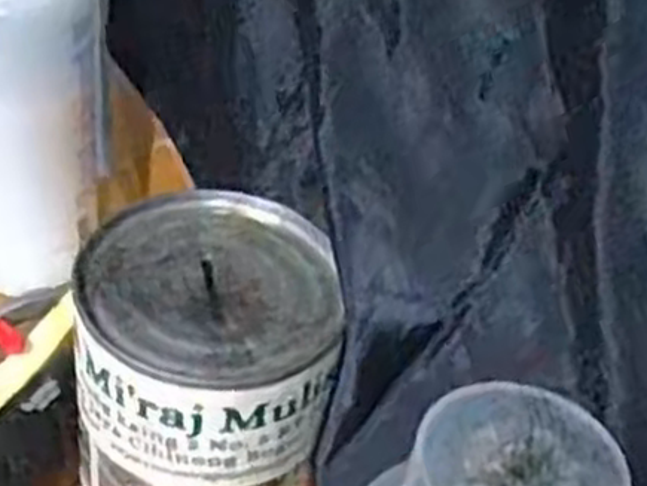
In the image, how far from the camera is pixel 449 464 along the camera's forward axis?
0.726 feet

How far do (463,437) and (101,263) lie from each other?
0.492 feet

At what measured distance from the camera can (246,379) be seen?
0.999 ft

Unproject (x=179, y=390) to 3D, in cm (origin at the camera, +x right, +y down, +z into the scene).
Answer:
(-4.1, 4.2, 30.2)

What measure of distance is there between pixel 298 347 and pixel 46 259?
218 millimetres

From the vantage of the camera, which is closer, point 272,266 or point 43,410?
point 272,266

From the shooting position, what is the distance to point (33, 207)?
1.579ft

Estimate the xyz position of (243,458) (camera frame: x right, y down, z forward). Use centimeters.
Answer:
(-2.5, 6.6, 32.3)

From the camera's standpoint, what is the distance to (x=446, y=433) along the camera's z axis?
22.6 centimetres

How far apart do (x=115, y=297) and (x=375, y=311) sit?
7.9 centimetres

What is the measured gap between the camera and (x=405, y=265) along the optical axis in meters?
0.314

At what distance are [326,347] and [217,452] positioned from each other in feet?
0.153

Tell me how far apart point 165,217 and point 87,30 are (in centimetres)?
12.7

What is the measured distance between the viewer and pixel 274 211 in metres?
0.356

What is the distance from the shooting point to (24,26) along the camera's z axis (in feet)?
1.369

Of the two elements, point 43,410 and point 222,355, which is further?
point 43,410

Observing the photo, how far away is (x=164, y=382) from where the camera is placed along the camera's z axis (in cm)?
30.1

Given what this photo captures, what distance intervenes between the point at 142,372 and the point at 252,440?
4.2 cm

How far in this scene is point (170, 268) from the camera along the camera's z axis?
1.095 ft

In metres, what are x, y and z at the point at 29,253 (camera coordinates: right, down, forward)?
(-0.138, 0.005, 0.491)
